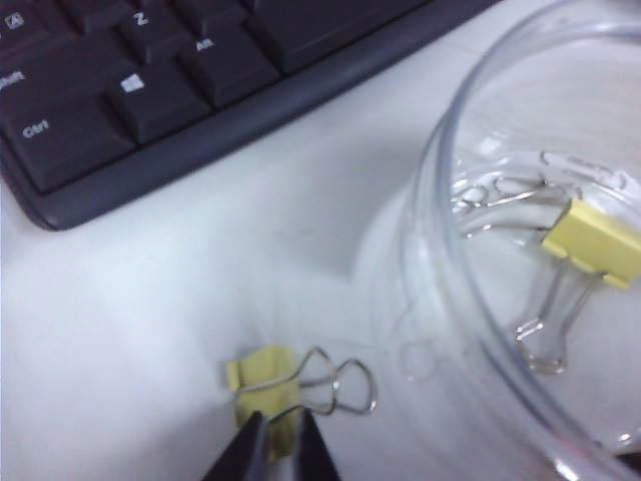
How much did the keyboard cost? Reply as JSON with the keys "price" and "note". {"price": null, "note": "The price can't be told from the photo."}
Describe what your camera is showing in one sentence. A yellow binder clip lies on a white surface between a black keyboard and a round clear container that holds another yellow binder clip and some metal wire clips.
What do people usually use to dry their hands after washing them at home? A towel
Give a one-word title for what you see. Stationery
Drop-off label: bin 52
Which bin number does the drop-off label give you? The label gives bin 52.
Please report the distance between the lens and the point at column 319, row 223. 13.7 centimeters, roughly.
